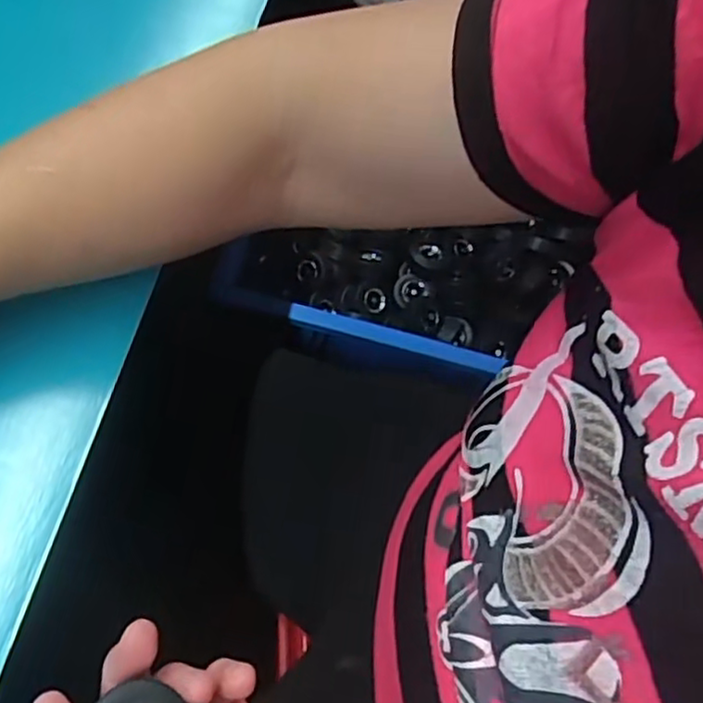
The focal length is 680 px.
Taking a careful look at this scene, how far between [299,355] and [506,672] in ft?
1.05

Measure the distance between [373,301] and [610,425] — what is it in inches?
14.52

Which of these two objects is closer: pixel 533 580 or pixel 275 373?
pixel 533 580

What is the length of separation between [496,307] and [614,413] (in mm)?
379

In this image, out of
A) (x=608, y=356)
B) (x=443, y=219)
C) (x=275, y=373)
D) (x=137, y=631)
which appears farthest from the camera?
(x=275, y=373)

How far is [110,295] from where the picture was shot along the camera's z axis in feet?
0.98

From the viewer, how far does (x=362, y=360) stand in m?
0.56

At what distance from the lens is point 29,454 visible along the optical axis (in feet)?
0.90

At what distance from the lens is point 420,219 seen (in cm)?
29.8

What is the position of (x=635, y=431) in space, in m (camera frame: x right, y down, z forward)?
(0.093, 0.027, 0.244)

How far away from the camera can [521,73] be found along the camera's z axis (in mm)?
228

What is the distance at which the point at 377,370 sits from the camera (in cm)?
54.8

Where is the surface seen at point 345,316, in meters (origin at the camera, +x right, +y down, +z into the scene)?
(-0.008, -0.029, 0.576)

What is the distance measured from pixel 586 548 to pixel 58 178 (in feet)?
0.78

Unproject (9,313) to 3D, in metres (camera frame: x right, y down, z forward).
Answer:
(-0.150, -0.016, 0.280)

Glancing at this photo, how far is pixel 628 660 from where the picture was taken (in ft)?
0.77

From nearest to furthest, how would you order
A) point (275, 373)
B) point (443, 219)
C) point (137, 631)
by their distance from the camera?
point (137, 631)
point (443, 219)
point (275, 373)

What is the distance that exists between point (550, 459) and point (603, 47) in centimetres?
14.3

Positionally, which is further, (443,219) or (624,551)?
(443,219)

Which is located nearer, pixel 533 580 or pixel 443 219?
pixel 533 580

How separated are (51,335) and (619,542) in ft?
0.78

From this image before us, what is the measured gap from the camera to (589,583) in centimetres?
24.7

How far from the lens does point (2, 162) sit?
0.818ft
